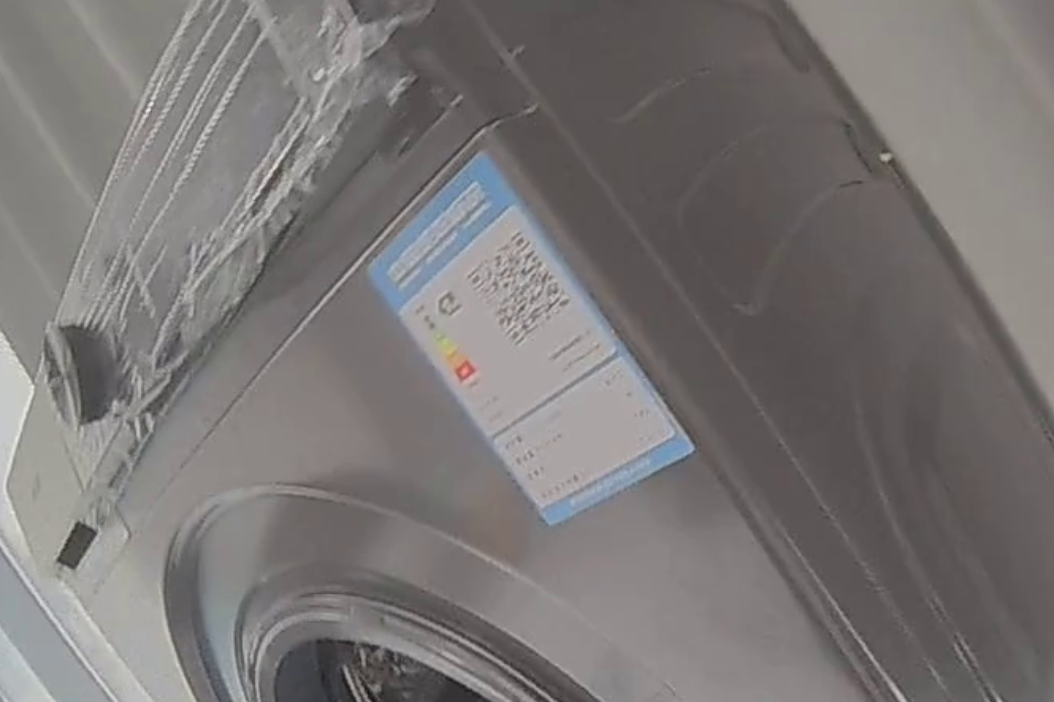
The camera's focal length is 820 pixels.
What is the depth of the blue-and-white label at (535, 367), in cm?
26.1
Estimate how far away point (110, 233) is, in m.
0.355
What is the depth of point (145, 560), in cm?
49.0
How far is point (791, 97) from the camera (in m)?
0.440
